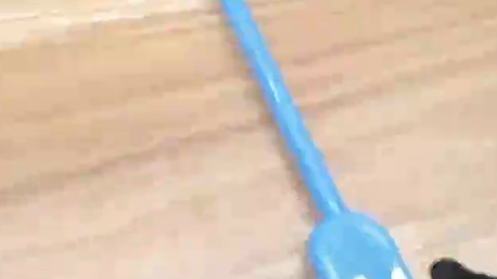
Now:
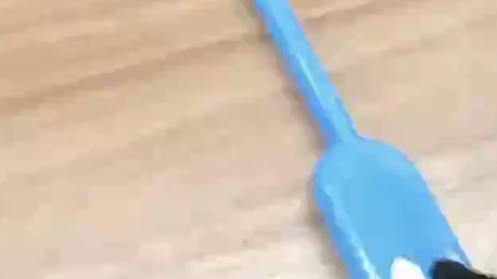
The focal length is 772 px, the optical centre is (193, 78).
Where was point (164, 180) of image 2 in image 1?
[186, 243]
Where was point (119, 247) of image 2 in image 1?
out of view
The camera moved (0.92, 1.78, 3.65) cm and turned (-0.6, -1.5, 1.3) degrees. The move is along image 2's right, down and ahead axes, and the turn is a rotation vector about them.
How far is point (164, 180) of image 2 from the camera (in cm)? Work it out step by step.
Match in image 1: (186, 243)
Lens distortion: small
Without the rotation = (186, 243) rotated by (0.6, 1.5, -1.3) degrees = (210, 234)
Shift in y = 234 - 180 = 54 px
Pixels from centre = 234 - 78 = 156 px
Depth = (focal length · move down - pixels from centre · move ahead) / shift = (772 · 1.78 - 156 · 3.65) / 54 = (1374.16 - 569.4) / 54 = 804.76 / 54 = 14.9 cm
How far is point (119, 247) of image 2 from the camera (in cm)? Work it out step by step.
Match in image 1: out of view, so can't triangulate
Depth by eye ≈ 13.6 cm
